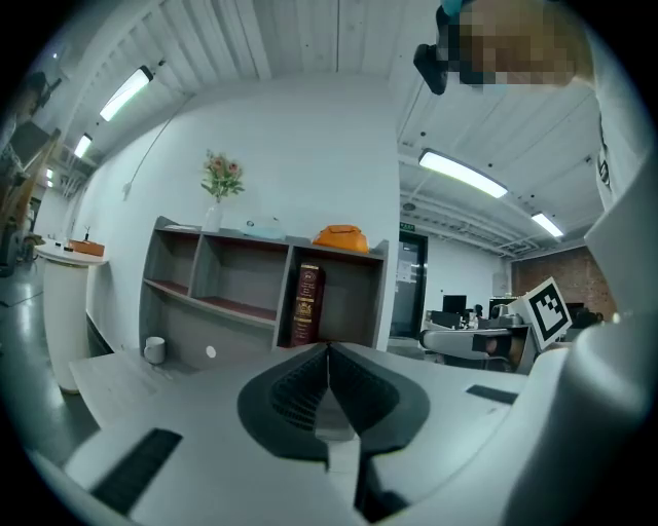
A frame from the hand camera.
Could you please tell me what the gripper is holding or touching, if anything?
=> The gripper does not appear to be holding anything.
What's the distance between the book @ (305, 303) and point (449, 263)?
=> 3853 mm
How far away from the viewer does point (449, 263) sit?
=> 3012 mm
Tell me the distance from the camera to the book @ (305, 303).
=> 356 mm
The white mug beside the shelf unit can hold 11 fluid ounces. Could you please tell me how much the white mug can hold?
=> The white mug can hold 11 fluid ounces.
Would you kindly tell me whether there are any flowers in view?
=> Yes, there are.
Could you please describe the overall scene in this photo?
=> This is a wide fisheye view of an indoor workspace with white walls, a ribbed white ceiling and bright strip lights. A grey shelf unit stands against the wall with various items on and in it, and a dark gripper is in the foreground. Desks with office equipment and a brick wall can be seen in the background on the right.
